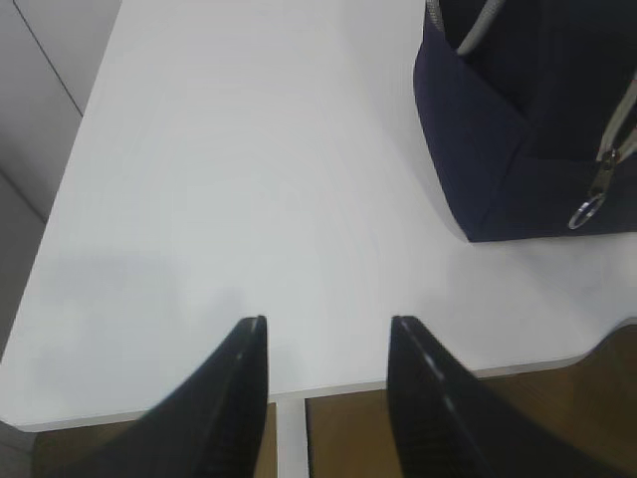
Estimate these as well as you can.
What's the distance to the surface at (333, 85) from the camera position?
About 18.8 in
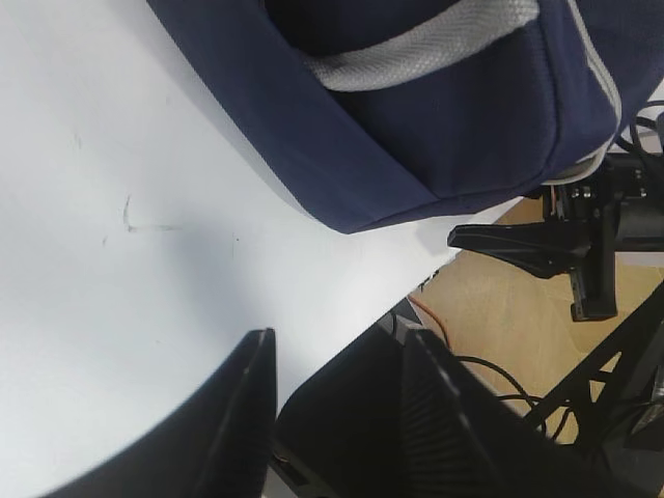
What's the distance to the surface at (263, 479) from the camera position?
About 4.0 in
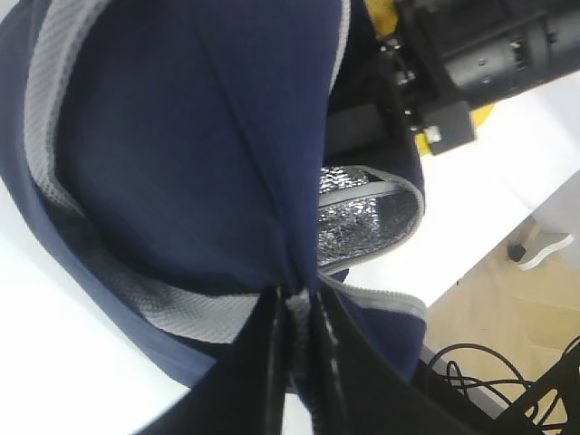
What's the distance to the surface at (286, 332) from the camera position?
About 3.9 in
